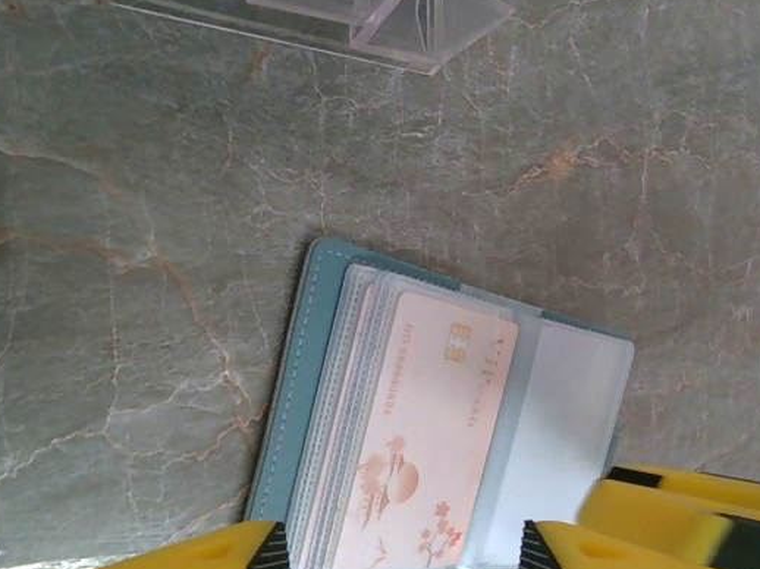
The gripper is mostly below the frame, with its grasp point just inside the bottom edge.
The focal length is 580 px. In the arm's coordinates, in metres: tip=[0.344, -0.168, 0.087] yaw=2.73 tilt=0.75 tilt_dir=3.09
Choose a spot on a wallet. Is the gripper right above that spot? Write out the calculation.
Wallet: pixel (443, 412)
Where the gripper would land: (215, 424)
Error right in the image ≈ 0.067 m
Error up in the image ≈ -0.009 m (measured in the arm's xy plane; from this camera angle, the point appears above the landing spot)
Image right, in the arm's axes = (cos(yaw), sin(yaw)) = (cos(2.73), sin(2.73)) = (-0.916, 0.400)
Image up, in the arm's axes = (-sin(yaw), cos(yaw)) = (-0.400, -0.916)
Move = error right × image right + error up × image up = 0.067 × (-0.916, 0.400) + (-0.009) × (-0.400, -0.916) = (-0.058, 0.035) m
Goal = tip + move = (0.344, -0.168) + (-0.058, 0.035) = (0.286, -0.133) m
Distance to move = √((-0.058)² + 0.035²) = 0.068 m
Lined up (within 0.02 m)? 0.068 ≥ 0.02, so no
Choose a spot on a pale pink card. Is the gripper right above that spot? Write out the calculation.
Pale pink card: pixel (443, 373)
Where the gripper would land: (215, 424)
Error right in the image ≈ 0.068 m
Error up in the image ≈ 0.005 m
Image right, in the arm's axes = (cos(yaw), sin(yaw)) = (cos(2.73), sin(2.73)) = (-0.916, 0.400)
Image up, in the arm's axes = (-sin(yaw), cos(yaw)) = (-0.400, -0.916)
Move = error right × image right + error up × image up = 0.068 × (-0.916, 0.400) + 0.005 × (-0.400, -0.916) = (-0.064, 0.023) m
Goal = tip + move = (0.344, -0.168) + (-0.064, 0.023) = (0.280, -0.145) m
Distance to move = √((-0.064)² + 0.023²) = 0.068 m
Lined up (within 0.02 m)? 0.068 ≥ 0.02, so no
